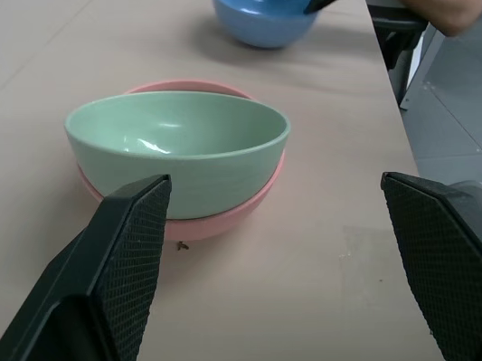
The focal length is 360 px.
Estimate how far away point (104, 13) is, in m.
0.472
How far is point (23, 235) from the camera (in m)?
0.237
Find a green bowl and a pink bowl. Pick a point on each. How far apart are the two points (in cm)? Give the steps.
Green bowl: at (176, 147), depth ≈ 27.2 cm
Pink bowl: at (227, 219), depth ≈ 20.3 cm
Gap across the image ≈ 6.0 cm
Depth gap = 27.2 - 20.3 = 6.9 cm
Total distance = √(gap across the image² + depth gap²) = √(6.0² + 6.9²) = 9.1 cm
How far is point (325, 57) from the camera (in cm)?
43.3
